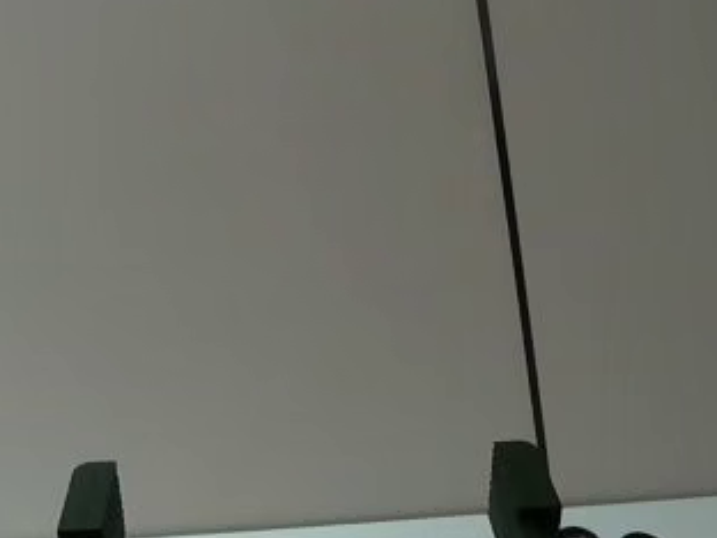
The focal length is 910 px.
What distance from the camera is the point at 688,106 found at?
35.9 centimetres

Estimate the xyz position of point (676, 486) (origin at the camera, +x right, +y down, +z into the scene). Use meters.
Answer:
(0.153, 0.104, 0.457)

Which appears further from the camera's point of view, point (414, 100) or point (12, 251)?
point (12, 251)

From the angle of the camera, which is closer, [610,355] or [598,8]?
[598,8]

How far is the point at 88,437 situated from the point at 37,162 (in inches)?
6.39

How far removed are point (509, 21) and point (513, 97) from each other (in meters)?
0.031

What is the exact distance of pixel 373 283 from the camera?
0.413 meters

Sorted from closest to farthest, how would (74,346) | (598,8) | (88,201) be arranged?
(598,8) < (88,201) < (74,346)

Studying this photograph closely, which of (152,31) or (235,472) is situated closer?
(152,31)

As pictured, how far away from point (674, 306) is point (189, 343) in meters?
0.223

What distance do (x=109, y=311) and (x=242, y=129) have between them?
12.1 centimetres

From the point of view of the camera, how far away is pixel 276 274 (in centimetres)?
41.5

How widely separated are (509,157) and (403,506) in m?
0.203

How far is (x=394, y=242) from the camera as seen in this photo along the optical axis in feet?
1.316

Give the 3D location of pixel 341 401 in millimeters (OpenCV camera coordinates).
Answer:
(-9, 64, 450)

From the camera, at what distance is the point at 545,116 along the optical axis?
36.5cm

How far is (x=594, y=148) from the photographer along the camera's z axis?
1.215ft

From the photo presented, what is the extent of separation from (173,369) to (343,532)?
0.123 m

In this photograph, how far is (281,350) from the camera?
43.7 centimetres

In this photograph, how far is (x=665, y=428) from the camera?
1.450ft

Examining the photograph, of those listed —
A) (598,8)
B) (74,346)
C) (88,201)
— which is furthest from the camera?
(74,346)

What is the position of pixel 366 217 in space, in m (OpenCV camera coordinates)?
(0.003, -0.023, 0.395)

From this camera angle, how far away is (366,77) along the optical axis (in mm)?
362
